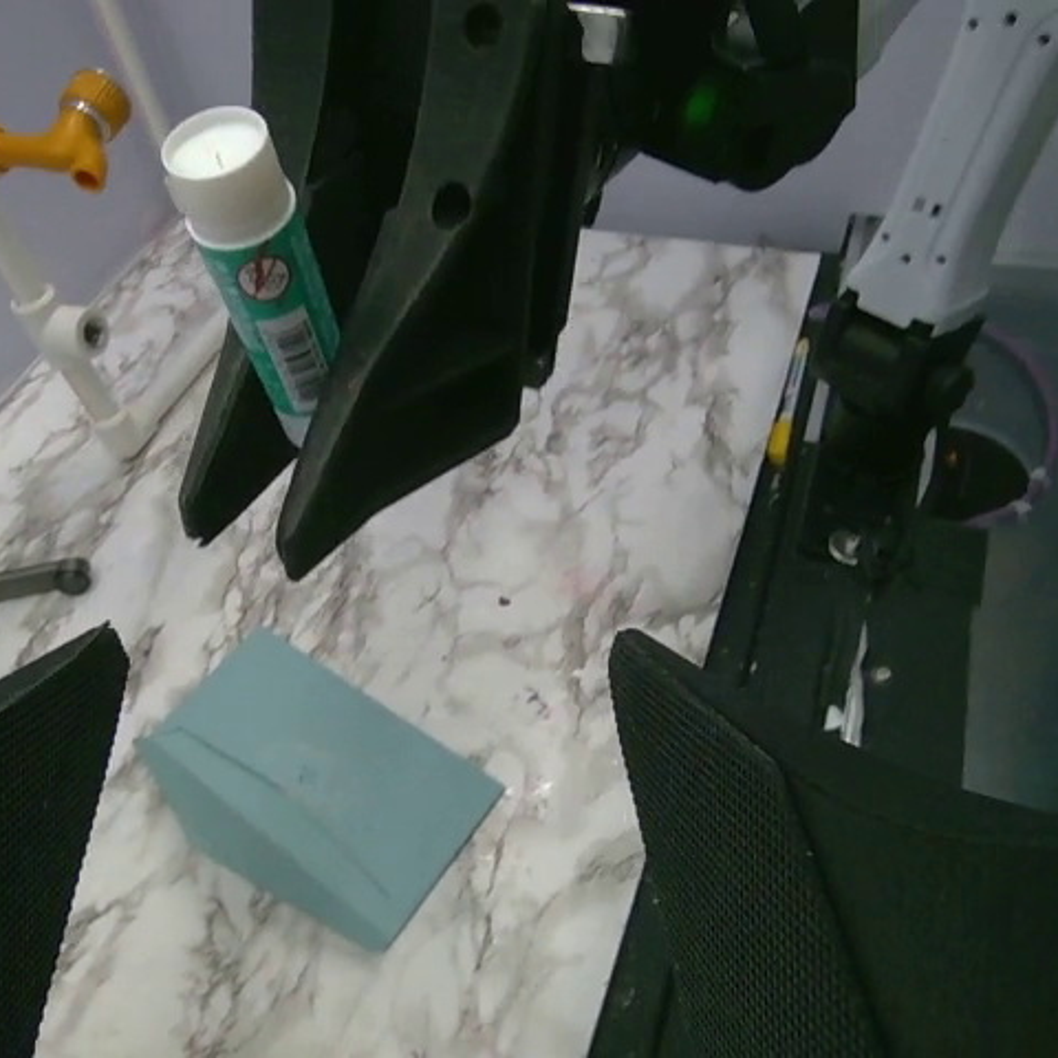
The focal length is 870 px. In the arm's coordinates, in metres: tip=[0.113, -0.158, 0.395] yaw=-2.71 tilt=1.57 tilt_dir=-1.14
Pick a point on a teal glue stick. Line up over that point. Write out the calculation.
Teal glue stick: pixel (232, 192)
Going straight down, the gripper lands at: (522, 1052)
Error right in the image ≈ -0.010 m
Error up in the image ≈ 0.050 m
Image right, in the arm's axes = (cos(yaw), sin(yaw)) = (cos(-2.71), sin(-2.71)) = (-0.908, -0.418)
Image up, in the arm's axes = (-sin(yaw), cos(yaw)) = (0.418, -0.908)
Move = error right × image right + error up × image up = -0.010 × (-0.908, -0.418) + 0.050 × (0.418, -0.908) = (0.030, -0.041) m
Target = tip + move = (0.113, -0.158) + (0.030, -0.041) = (0.143, -0.199) m
Length of the move = √(0.030² + (-0.041)²) = 0.051 m
Already lined up (within 0.02 m)? 0.051 ≥ 0.02, so no
